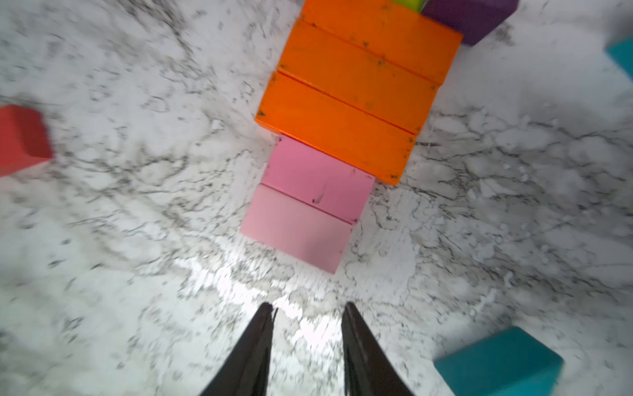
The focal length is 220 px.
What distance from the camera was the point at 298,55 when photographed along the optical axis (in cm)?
12.5

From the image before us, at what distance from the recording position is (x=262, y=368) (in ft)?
0.264

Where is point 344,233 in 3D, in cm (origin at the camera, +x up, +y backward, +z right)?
(-2.1, -12.8, 2.0)

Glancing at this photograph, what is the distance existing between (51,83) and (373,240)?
0.224 m

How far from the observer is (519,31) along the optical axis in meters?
0.139

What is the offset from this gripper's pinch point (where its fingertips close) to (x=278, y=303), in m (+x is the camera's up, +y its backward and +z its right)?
(-0.015, -0.049, -0.021)

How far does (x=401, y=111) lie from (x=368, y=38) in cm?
4.3

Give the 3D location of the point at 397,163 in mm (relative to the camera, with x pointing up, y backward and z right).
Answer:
(16, -127, 50)

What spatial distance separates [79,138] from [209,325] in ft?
0.455

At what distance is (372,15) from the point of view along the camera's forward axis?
0.124 meters

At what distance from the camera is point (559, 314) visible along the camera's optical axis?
143mm

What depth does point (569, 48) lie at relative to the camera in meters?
0.139

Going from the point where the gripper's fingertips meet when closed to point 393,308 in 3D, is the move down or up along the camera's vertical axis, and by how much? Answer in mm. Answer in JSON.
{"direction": "down", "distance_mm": 19}

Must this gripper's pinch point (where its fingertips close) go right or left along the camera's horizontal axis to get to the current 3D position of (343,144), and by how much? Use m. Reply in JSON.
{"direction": "right", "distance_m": 0.018}

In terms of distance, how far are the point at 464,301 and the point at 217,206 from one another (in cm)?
16.9

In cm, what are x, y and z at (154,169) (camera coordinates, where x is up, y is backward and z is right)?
(1.4, -14.2, -9.9)

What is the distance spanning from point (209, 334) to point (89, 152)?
0.437 ft

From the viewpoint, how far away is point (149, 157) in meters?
0.141

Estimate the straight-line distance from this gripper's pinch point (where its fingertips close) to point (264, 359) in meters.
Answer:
0.023

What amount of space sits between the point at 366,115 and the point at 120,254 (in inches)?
6.85

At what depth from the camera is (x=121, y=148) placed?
0.463ft

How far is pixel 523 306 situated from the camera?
0.143m
